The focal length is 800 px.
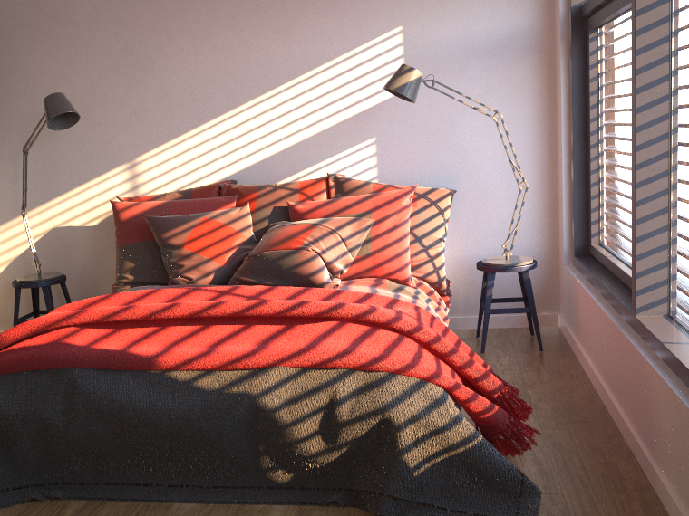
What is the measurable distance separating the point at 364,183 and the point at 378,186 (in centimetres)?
9

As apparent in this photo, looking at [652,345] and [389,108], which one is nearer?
[652,345]

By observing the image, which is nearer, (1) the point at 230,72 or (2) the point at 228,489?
(2) the point at 228,489

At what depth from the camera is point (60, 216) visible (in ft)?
17.3

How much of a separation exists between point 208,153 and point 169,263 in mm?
1040

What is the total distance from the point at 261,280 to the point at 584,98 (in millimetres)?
2068

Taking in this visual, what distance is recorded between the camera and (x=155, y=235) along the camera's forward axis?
14.5ft

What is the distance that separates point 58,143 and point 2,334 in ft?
7.38

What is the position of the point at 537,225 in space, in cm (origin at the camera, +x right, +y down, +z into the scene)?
(116, -19, 493)

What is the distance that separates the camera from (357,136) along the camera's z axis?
4.96 m

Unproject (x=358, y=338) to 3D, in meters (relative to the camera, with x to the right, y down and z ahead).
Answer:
(0.05, 0.30, 3.01)

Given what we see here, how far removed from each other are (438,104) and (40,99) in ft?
8.39

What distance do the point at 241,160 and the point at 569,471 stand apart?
2.93 m

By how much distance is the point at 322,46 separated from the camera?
16.1ft

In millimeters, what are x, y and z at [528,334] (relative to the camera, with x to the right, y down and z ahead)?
(1095, 459, 4853)

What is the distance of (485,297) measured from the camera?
451cm

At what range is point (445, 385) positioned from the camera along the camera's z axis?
112 inches

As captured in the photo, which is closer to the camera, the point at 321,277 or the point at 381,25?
the point at 321,277

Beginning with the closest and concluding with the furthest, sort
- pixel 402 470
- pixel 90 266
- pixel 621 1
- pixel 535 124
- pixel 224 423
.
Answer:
pixel 402 470, pixel 224 423, pixel 621 1, pixel 535 124, pixel 90 266

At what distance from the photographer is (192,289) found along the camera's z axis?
3.54 m

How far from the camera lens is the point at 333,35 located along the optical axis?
4.88 m

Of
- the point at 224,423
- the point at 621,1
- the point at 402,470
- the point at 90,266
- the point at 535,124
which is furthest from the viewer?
the point at 90,266

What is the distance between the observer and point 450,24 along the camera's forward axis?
15.7ft
